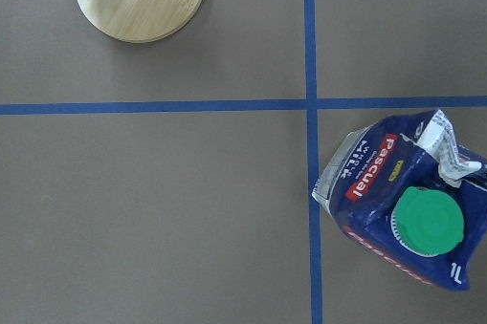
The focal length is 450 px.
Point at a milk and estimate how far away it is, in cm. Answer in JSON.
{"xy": [423, 208], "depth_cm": 21.6}
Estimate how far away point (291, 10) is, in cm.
43.3
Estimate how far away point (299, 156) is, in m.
0.42
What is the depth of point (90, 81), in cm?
43.2
